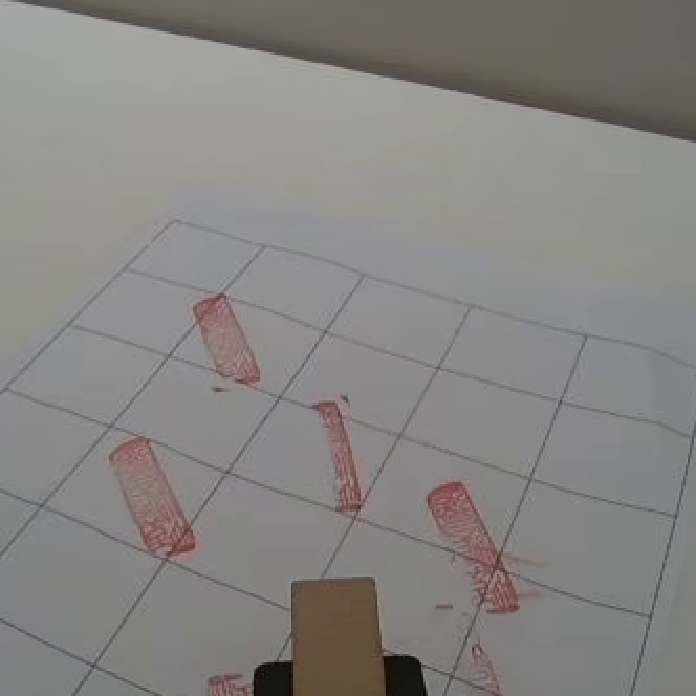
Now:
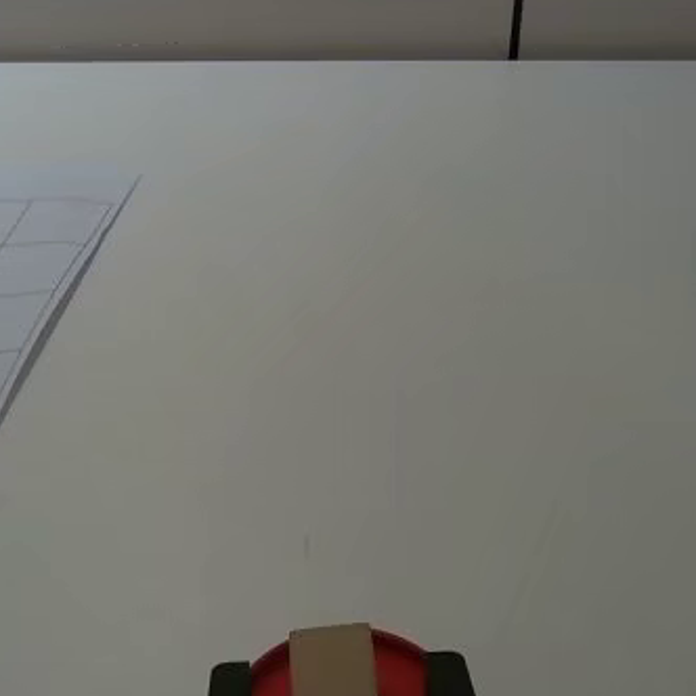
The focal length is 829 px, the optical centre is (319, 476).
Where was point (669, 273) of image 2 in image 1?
out of view
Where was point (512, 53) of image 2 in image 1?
out of view
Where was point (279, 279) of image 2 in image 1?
out of view
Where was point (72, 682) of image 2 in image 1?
out of view
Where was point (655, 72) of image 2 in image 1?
out of view
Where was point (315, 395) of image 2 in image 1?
out of view
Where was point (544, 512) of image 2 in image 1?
out of view
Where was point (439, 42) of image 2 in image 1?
out of view
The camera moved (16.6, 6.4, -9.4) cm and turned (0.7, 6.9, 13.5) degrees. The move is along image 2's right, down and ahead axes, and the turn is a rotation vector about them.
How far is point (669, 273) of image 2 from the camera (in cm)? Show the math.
In image 1: out of view, so can't triangulate
Estimated depth ≈ 28.5 cm
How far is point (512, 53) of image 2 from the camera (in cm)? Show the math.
In image 1: out of view, so can't triangulate
Estimated depth ≈ 39.8 cm
